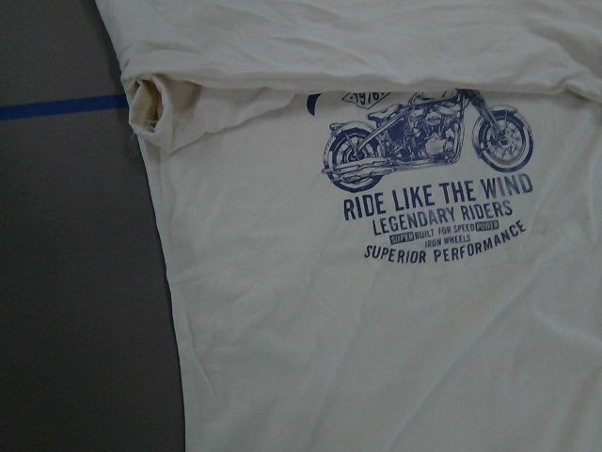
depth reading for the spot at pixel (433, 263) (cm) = 33.4
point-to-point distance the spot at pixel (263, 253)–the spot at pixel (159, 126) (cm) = 11.9
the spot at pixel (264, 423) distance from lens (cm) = 31.4
